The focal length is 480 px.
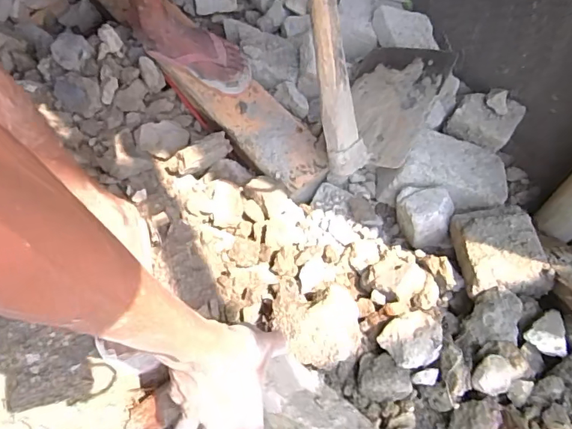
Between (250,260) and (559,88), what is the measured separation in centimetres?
53.2

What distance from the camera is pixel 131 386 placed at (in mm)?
628

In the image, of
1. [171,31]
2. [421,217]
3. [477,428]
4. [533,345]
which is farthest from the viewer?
[171,31]

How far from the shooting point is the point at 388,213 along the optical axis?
0.83 m

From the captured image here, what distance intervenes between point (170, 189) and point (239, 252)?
0.708ft

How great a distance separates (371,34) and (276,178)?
0.38m

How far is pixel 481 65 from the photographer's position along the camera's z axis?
2.788 feet

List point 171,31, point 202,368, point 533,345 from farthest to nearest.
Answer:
point 171,31 > point 533,345 > point 202,368

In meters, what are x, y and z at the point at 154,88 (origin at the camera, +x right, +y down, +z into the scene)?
(-0.264, -0.255, 0.966)

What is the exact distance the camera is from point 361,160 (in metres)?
0.77

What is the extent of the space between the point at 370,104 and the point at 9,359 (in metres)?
0.67

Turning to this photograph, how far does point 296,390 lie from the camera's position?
1.510 ft

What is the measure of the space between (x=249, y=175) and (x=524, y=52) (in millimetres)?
505

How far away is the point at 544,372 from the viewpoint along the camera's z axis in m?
0.56

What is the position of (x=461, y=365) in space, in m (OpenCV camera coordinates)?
(0.200, 0.172, 0.541)

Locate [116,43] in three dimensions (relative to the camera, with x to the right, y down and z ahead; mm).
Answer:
(-343, -346, 969)

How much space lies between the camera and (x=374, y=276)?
0.66 metres

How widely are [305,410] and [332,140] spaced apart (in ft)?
1.35

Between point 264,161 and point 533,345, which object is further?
point 264,161

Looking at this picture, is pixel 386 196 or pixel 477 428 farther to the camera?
pixel 386 196

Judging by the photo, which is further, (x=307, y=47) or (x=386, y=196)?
(x=307, y=47)

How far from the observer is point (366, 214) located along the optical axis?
772 millimetres

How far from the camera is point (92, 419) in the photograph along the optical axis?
1.988 ft
